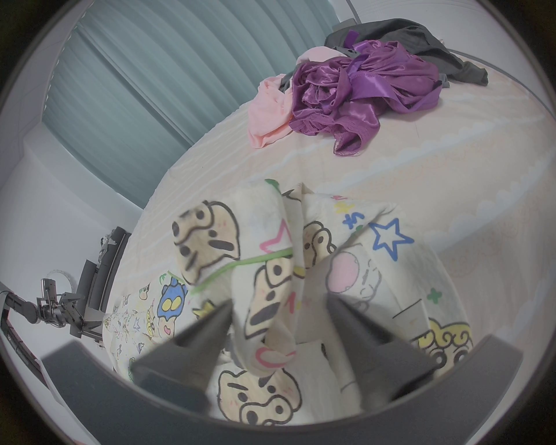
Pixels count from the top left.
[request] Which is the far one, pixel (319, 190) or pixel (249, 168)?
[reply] pixel (249, 168)
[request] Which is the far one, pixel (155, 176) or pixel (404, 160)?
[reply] pixel (155, 176)
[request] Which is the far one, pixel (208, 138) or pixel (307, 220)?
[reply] pixel (208, 138)
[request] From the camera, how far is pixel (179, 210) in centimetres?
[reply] 31.5 centimetres
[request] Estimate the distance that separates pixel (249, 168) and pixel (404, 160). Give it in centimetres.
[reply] 20.4 centimetres
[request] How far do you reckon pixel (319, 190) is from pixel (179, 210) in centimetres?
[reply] 32.4 centimetres
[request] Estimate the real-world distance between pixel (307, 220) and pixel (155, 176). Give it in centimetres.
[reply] 214.7 centimetres
